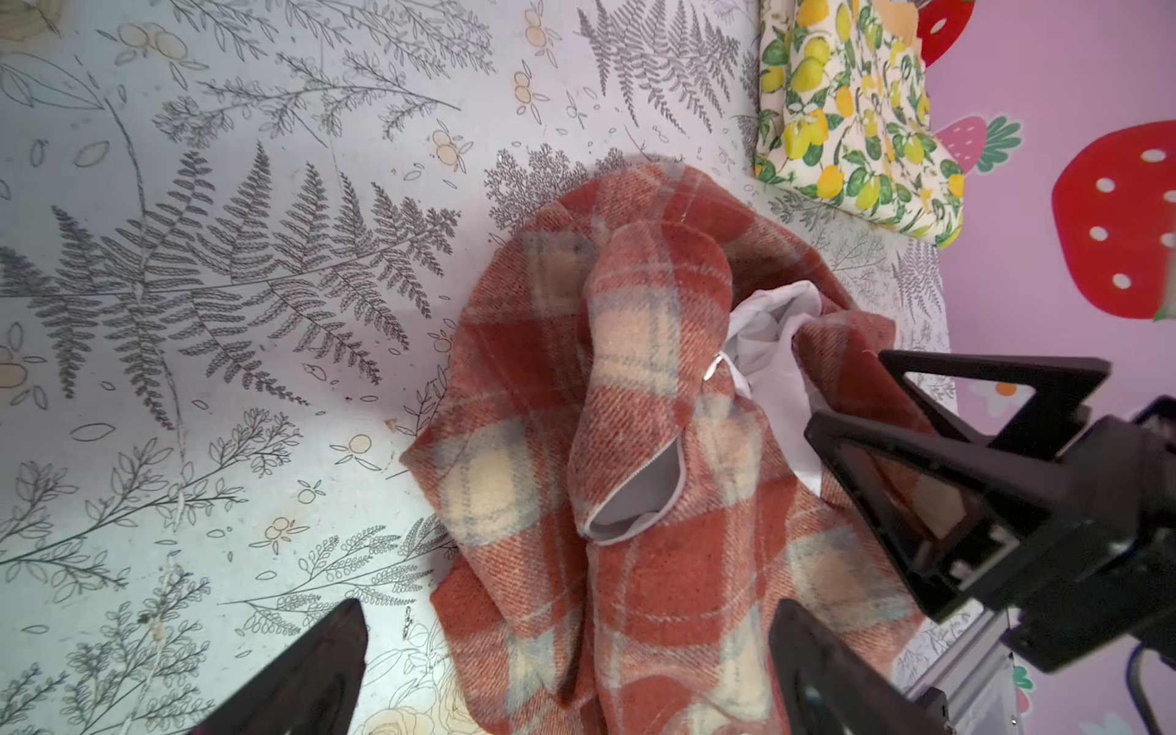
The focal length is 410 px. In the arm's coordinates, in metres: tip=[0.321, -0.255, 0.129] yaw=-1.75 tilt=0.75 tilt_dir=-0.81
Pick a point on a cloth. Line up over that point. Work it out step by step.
Cloth: at (614, 639)
Spot straight below the gripper: (472, 545)
Error right in the picture ≈ 0.049 m
Error up in the picture ≈ -0.033 m
Picture right, in the arm's axes = (cos(yaw), sin(yaw)) = (cos(-1.75), sin(-1.75)) = (-0.178, -0.984)
Picture up, in the arm's axes = (-sin(yaw), cos(yaw)) = (0.984, -0.178)
Move = error right * picture right + error up * picture up = 0.049 * (-0.178, -0.984) + (-0.033) * (0.984, -0.178) = (-0.041, -0.042) m
Target = tip + move = (0.321, -0.255) + (-0.041, -0.042) = (0.280, -0.297) m
Distance to move = sqrt((-0.041)^2 + (-0.042)^2) = 0.059 m
Lined up already (within 0.02 m)? 0.059 >= 0.02, so no
